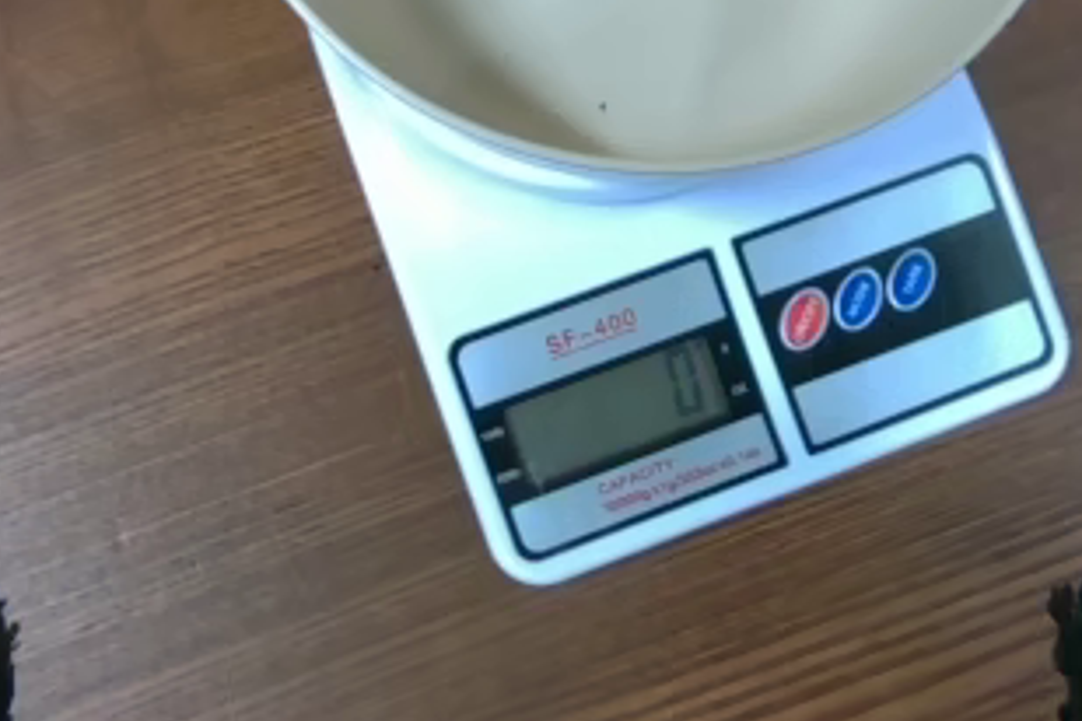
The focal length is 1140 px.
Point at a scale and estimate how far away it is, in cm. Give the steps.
Location: (695, 341)
Endpoints: (412, 321), (984, 122)
Size in pixels = sqrt((984 - 412)^2 + (321 - 122)^2) = 606 px
Real size: about 15.0 cm
Depth = focal length * real size / size in pixels = 1140 * 15.0 / 606 = 28.2 cm
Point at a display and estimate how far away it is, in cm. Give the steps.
Location: (642, 404)
Endpoints: (521, 450), (717, 375)
Size in pixels = sqrt((717 - 521)^2 + (450 - 375)^2) = 210 px
Real size: about 5.0 cm
Depth = focal length * real size / size in pixels = 1140 * 5.0 / 210 = 27.1 cm
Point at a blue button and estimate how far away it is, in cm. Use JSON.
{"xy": [859, 292], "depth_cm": 27.7}
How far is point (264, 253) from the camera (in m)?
0.293
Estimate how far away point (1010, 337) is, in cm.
27.9
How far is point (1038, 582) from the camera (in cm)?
28.7
